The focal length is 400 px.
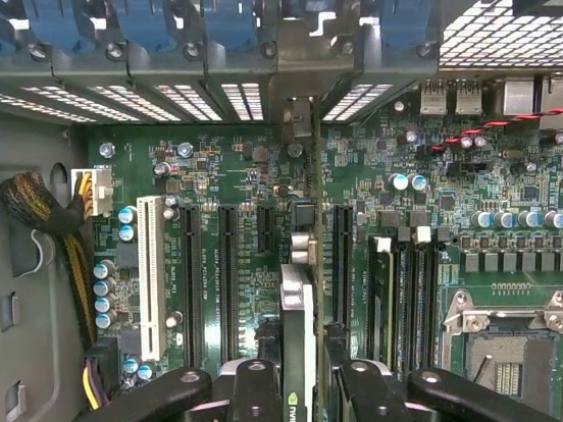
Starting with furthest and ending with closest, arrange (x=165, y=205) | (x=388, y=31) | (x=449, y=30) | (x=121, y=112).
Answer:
(x=165, y=205), (x=121, y=112), (x=449, y=30), (x=388, y=31)

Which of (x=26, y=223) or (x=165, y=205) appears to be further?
(x=165, y=205)

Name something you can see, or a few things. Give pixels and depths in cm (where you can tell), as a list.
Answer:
- motherboard [206,173]: 21.7 cm
- gpu [296,311]

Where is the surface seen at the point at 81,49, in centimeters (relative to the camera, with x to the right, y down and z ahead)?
(-5.1, -4.1, 10.1)

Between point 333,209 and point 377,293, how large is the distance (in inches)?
2.00

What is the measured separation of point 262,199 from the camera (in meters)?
0.219

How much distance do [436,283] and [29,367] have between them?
204 millimetres

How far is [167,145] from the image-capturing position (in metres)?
0.215

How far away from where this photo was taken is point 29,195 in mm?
148

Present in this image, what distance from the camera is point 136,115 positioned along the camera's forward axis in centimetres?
18.3

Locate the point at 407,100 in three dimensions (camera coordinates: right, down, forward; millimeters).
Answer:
(66, -58, 211)

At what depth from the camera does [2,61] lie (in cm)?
10.4

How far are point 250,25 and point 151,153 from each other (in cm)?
13.6

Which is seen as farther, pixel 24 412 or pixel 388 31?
pixel 24 412

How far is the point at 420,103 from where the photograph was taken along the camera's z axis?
211mm

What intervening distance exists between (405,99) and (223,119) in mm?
95

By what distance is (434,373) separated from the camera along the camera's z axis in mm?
106

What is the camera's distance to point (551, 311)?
22.4 cm
